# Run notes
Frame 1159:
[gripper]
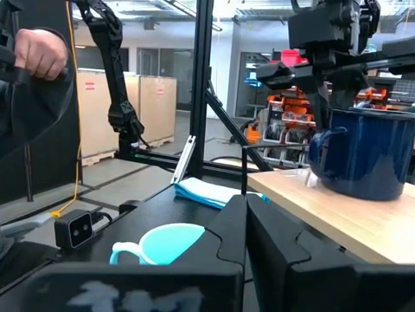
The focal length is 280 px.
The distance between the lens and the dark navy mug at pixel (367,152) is 0.28 m.
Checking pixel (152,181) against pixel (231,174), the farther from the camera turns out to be pixel (152,181).
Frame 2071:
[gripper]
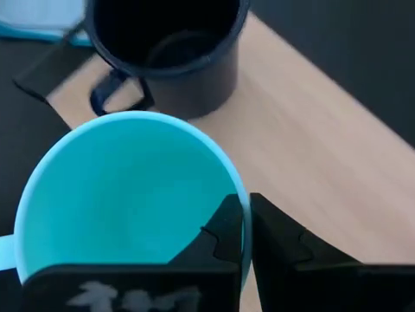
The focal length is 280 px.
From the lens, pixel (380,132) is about 0.23 m away.
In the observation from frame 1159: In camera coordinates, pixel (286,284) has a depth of 0.06 m.
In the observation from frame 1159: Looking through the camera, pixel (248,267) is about 0.39 m away.
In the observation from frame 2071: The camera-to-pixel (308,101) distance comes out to 0.24 m.
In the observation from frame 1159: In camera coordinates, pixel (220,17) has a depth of 4.53 m.
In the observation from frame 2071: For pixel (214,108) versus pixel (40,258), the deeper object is pixel (214,108).
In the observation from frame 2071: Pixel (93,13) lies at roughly 0.17 m from the camera.
